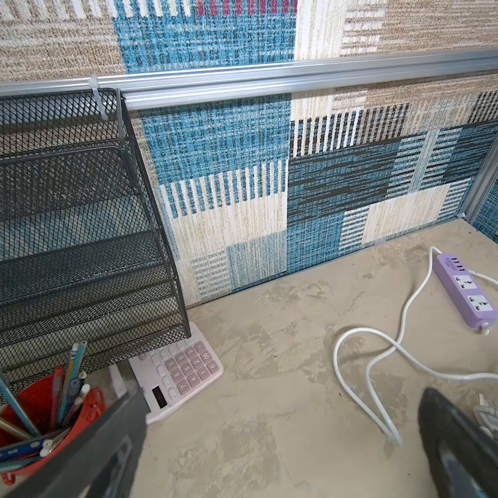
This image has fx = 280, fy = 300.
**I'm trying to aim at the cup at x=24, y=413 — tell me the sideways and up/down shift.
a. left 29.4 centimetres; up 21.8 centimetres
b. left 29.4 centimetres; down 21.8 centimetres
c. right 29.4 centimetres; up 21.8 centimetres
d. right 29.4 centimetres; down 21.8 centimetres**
b. left 29.4 centimetres; down 21.8 centimetres

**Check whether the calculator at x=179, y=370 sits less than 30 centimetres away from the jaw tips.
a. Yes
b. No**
b. No

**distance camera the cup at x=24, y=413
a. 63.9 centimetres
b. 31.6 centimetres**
b. 31.6 centimetres

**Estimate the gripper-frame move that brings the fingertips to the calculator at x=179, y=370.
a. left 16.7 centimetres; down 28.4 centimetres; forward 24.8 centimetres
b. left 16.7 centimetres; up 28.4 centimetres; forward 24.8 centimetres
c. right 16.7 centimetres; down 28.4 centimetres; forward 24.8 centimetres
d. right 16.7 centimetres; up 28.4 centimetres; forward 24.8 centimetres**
a. left 16.7 centimetres; down 28.4 centimetres; forward 24.8 centimetres

